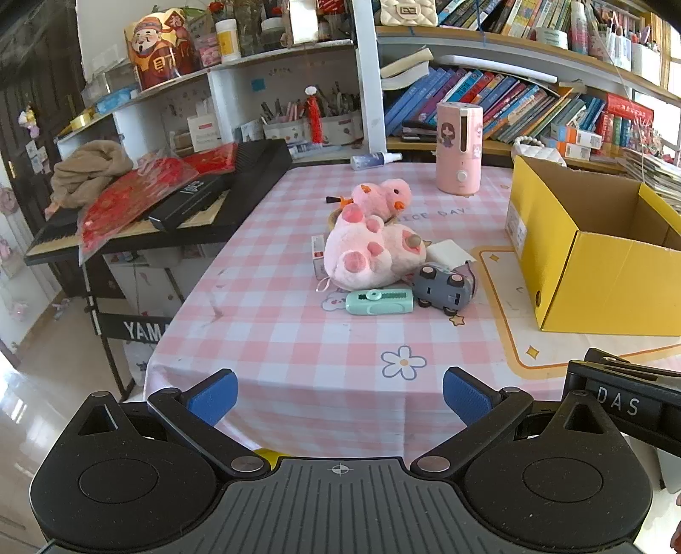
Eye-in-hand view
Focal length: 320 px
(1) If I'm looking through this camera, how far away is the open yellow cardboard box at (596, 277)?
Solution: 21.8 cm
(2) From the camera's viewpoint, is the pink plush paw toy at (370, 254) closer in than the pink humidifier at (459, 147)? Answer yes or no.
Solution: yes
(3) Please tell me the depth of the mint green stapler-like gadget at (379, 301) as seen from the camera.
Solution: 31.4 cm
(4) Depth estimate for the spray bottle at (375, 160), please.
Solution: 65.0 cm
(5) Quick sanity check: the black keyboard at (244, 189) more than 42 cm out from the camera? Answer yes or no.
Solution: yes
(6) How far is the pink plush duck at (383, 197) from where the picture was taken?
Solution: 36.6 cm
